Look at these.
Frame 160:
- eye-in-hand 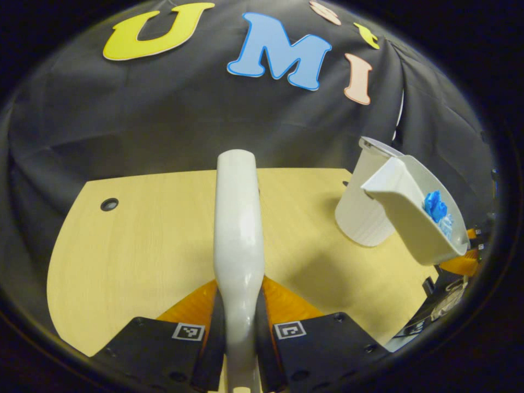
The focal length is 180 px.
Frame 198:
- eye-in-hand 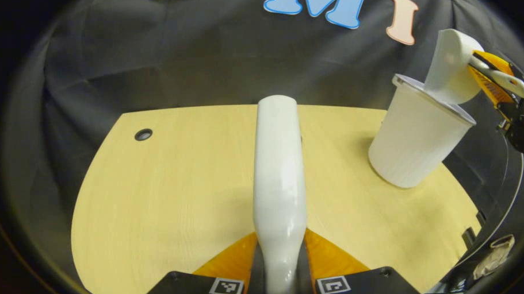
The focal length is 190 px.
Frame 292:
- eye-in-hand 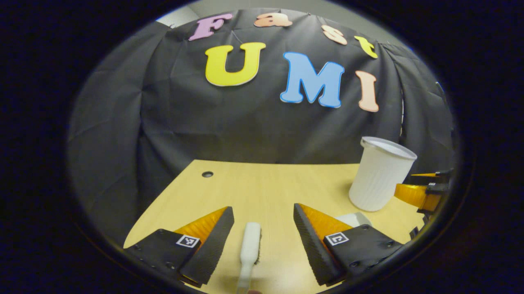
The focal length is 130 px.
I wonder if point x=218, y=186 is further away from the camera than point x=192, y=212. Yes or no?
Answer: yes
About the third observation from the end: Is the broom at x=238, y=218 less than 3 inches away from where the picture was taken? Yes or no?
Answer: no
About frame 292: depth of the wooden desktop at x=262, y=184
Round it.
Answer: Seen from the camera, the wooden desktop at x=262, y=184 lies at a depth of 18 inches.
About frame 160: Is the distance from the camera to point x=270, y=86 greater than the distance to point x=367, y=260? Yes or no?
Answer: yes
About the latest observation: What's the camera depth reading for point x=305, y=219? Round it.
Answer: The camera is separated from point x=305, y=219 by 4 inches.
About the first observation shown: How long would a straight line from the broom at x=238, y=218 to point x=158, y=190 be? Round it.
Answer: Taking depth into account, the broom at x=238, y=218 and point x=158, y=190 are 14 inches apart.
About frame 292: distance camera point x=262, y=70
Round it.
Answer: In camera coordinates, point x=262, y=70 has a depth of 18 inches.
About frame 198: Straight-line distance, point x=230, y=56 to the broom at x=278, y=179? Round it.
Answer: The distance from point x=230, y=56 to the broom at x=278, y=179 is 20 inches.
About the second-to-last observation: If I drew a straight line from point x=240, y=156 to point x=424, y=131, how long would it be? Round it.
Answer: The segment joining point x=240, y=156 and point x=424, y=131 has a length of 15 inches.
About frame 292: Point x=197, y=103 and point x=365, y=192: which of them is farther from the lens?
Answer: Looking at point x=197, y=103 and point x=365, y=192, the one further back is point x=197, y=103.
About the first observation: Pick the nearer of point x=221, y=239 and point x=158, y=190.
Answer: Comparing how far point x=221, y=239 and point x=158, y=190 are from the camera, the nearer is point x=221, y=239.
